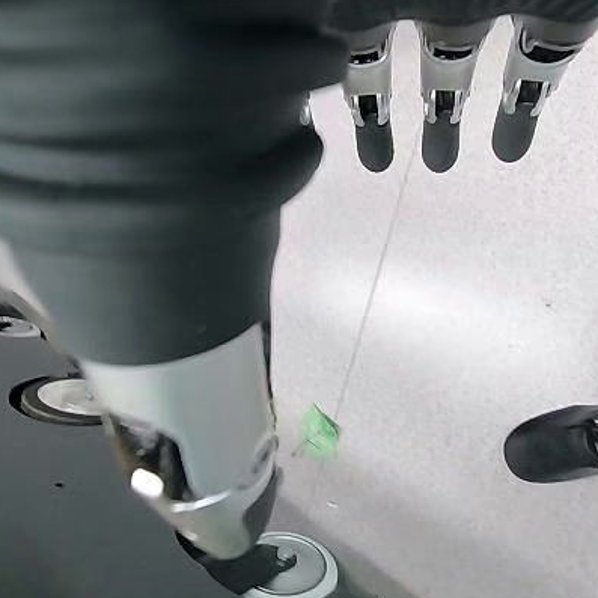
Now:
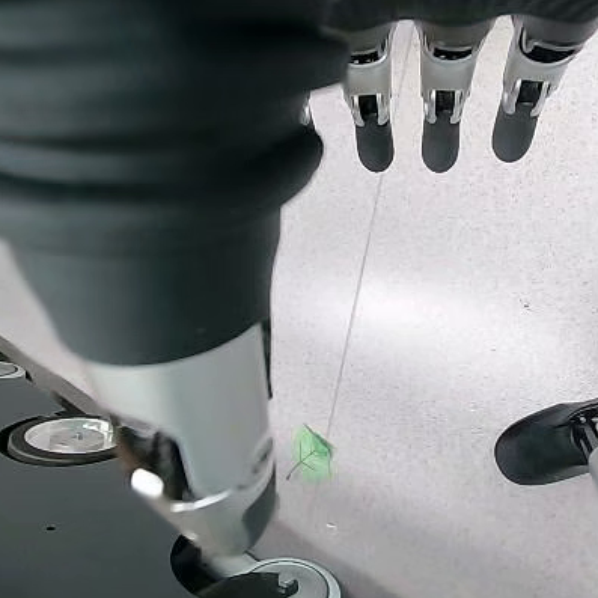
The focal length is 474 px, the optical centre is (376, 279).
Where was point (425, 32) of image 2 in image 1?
on the gripper
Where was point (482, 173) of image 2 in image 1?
[510, 169]
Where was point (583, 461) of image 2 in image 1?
[595, 464]
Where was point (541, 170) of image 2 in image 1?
[575, 169]
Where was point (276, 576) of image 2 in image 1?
[276, 549]
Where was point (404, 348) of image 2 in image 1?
[419, 337]
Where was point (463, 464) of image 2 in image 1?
[470, 457]
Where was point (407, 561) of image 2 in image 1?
[406, 546]
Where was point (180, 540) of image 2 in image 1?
hidden
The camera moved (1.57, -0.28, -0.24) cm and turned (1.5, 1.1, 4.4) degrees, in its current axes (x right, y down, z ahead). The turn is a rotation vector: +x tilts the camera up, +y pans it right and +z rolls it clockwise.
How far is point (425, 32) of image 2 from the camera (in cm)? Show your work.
Match in image 1: it moves with the camera, so can't triangulate
Estimated depth ≈ 14.1 cm
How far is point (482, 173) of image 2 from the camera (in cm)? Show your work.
Match in image 1: (510, 169)
Lens distortion: small
With the camera's turn undone = (510, 169) rotated by (-1.5, -1.1, -4.4) degrees = (491, 173)
Disparity in x = 491 − 482 = 9 px, too small to triangulate
Estimated depth ≈ 64.5 cm
